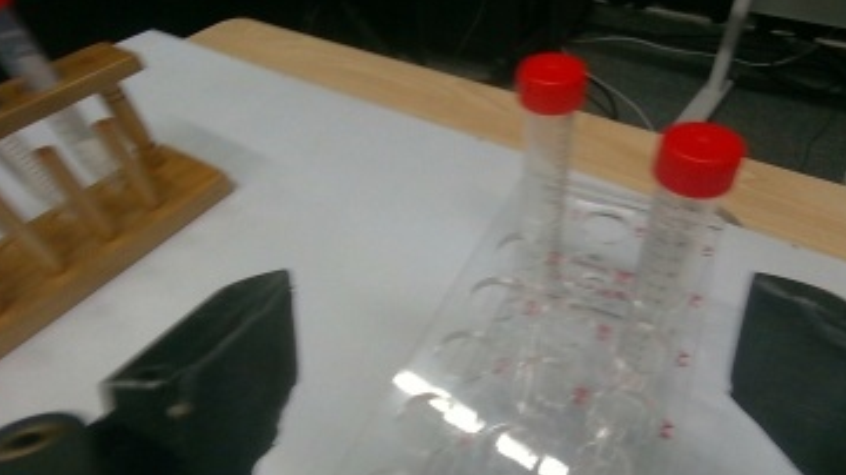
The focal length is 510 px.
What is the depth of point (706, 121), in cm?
143.7
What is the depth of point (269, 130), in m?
0.377
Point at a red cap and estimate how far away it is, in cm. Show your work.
Position in the image: (551, 71)
Endpoints: (518, 83), (586, 83)
Apparent size = 586 - 518 = 68 px
Real size ≈ 2.1 cm
Depth = focal length * real size / apparent size = 510 * 2.1 / 68 = 15.8 cm
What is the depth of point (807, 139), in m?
1.352
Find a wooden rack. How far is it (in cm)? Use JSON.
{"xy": [66, 250], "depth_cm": 27.8}
